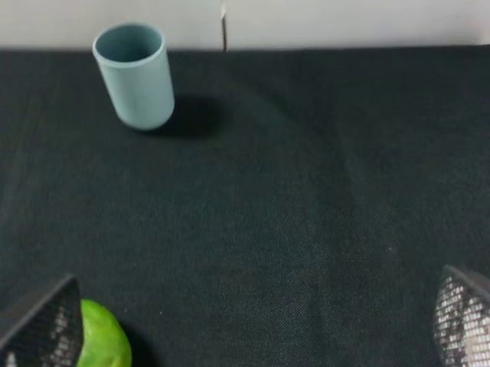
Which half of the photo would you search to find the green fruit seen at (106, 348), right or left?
left
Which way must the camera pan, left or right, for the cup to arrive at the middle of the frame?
left
